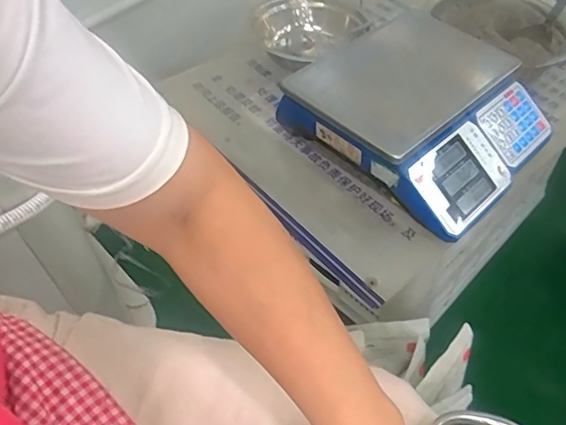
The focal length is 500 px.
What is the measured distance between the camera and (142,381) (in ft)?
1.45

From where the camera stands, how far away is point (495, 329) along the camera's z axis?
42.80 inches

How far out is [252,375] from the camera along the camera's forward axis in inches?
17.61

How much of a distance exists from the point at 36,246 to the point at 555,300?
102.3 cm

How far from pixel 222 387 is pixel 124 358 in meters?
0.09

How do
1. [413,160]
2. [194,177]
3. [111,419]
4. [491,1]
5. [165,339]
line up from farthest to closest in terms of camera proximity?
[491,1] → [413,160] → [165,339] → [111,419] → [194,177]

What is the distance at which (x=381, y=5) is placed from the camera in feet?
3.44

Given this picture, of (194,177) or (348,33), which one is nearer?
(194,177)

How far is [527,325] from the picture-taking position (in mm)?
1085

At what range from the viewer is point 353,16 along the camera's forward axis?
2.975 ft

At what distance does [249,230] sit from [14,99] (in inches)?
5.71

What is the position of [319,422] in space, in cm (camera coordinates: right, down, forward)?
(2.4, 13.3, 31.4)

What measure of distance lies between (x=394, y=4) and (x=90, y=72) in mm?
926

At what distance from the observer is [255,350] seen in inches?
13.37

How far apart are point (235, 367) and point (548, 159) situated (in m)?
0.66

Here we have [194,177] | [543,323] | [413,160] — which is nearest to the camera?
[194,177]

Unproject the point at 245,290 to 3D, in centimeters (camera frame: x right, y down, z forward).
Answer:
(-2.3, 5.1, 32.8)

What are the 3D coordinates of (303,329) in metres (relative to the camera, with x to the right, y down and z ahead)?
(0.014, 0.075, 0.319)

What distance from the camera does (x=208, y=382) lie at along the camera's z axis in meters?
0.44

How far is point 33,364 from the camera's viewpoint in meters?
0.42

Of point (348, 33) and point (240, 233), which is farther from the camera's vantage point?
point (348, 33)

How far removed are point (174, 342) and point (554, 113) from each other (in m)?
0.71

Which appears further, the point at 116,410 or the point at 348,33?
the point at 348,33
